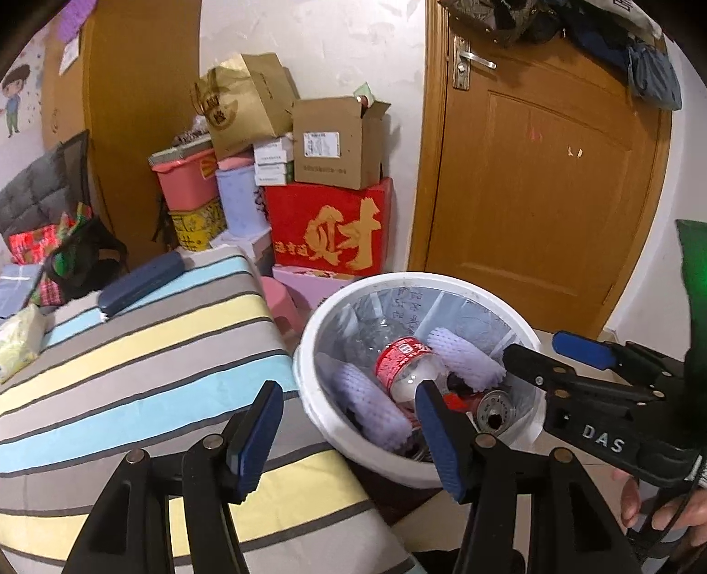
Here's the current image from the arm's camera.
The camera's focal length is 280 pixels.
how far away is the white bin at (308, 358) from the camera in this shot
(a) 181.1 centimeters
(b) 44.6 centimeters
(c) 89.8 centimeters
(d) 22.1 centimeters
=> d
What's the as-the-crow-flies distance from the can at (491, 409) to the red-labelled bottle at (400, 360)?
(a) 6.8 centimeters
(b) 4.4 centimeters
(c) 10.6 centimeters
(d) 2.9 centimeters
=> c
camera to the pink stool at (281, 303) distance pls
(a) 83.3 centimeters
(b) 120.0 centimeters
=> a
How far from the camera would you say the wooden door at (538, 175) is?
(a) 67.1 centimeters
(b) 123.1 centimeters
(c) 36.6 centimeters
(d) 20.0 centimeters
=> a
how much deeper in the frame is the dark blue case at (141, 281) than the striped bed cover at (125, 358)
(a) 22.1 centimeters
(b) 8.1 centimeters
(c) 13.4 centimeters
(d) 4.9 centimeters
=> b
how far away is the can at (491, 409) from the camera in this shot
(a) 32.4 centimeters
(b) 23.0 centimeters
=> b
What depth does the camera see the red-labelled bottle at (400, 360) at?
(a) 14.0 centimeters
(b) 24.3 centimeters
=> b
